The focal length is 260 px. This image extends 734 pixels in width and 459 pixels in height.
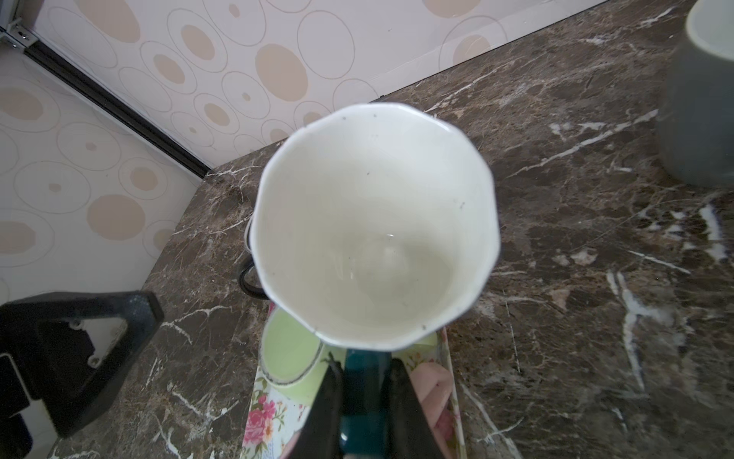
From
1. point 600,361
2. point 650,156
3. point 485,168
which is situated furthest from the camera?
point 650,156

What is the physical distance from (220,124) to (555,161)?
69.6 cm

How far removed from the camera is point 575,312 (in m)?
0.19

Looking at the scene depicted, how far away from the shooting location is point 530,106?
0.29 metres

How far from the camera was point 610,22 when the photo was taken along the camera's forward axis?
29.3 cm

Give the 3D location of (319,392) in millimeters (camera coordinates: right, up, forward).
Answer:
(-14, -46, 77)

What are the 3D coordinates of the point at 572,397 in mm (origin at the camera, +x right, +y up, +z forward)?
(135, -103, 167)

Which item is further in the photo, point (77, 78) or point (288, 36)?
point (77, 78)

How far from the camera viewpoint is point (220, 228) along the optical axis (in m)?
0.53

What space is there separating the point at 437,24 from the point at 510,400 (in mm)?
462

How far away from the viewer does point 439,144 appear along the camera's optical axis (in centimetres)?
9.7

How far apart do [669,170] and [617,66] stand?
132mm

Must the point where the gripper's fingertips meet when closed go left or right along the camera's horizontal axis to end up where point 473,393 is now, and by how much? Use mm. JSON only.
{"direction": "right", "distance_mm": 81}

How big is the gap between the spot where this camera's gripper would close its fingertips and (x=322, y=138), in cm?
8.6

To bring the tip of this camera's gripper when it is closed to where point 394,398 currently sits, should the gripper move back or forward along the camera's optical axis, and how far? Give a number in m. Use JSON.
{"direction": "back", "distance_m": 0.022}

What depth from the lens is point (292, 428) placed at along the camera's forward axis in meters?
0.25

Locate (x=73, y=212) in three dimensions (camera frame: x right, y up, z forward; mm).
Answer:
(-637, 32, 559)

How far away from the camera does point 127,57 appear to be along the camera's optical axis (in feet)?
1.74

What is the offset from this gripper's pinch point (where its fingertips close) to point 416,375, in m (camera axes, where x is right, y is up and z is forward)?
(0.032, -0.036, 0.068)

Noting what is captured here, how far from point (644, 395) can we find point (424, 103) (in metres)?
0.37

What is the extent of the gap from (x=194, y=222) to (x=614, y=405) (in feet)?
2.42

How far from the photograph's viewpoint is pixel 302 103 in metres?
0.55

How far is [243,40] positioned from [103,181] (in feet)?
1.55

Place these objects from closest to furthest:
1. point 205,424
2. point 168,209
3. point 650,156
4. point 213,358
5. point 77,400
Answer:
point 77,400
point 650,156
point 205,424
point 213,358
point 168,209

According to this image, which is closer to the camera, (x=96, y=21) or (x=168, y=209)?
(x=96, y=21)

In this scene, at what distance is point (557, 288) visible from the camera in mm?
199

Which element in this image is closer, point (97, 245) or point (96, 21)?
point (96, 21)
